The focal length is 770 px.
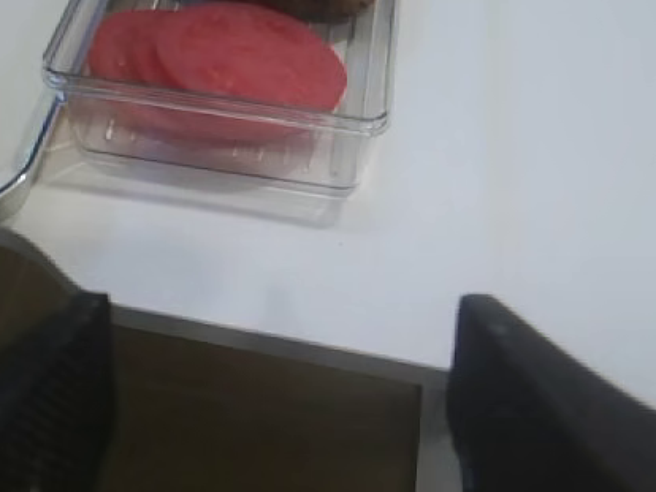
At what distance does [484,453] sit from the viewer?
11.1 centimetres

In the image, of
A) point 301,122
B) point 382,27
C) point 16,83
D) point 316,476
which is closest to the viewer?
point 301,122

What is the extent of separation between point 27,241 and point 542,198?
213 mm

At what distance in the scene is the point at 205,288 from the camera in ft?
0.971

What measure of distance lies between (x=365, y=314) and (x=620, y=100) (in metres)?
0.172

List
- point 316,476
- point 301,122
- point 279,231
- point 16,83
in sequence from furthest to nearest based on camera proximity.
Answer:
1. point 316,476
2. point 16,83
3. point 279,231
4. point 301,122

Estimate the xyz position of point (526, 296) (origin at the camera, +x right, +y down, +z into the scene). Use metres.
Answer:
(0.077, 0.019, 0.309)

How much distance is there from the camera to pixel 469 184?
0.335 metres

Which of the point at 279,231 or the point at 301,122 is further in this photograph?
the point at 279,231

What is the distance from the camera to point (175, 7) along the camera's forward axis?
1.179 feet

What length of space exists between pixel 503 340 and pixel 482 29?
315 millimetres

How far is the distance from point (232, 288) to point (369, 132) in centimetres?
8.0

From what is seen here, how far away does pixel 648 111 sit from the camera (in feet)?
1.206

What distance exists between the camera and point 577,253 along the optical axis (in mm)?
322

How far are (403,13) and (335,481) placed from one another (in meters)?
0.765

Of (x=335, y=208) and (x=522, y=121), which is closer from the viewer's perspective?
(x=335, y=208)

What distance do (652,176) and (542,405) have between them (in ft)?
0.943

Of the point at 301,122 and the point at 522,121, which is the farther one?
the point at 522,121

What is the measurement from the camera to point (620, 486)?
70 millimetres

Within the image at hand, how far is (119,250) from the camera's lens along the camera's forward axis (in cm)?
30.1

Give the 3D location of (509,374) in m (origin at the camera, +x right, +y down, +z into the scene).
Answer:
(0.022, 0.016, 0.099)

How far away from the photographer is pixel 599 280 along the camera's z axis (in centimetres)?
31.6

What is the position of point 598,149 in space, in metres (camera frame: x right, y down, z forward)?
(0.121, -0.044, 0.353)
